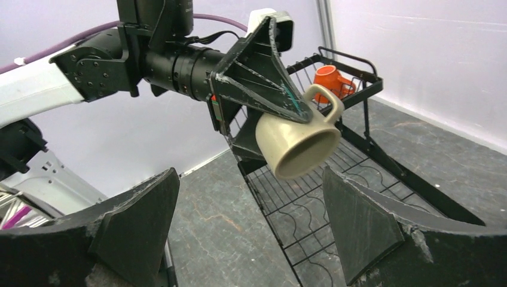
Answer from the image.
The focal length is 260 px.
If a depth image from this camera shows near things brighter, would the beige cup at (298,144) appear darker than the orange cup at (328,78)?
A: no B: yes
A

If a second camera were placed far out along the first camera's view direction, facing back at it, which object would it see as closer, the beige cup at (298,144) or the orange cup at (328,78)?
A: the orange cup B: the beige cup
A

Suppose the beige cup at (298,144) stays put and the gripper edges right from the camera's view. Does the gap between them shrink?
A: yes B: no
A

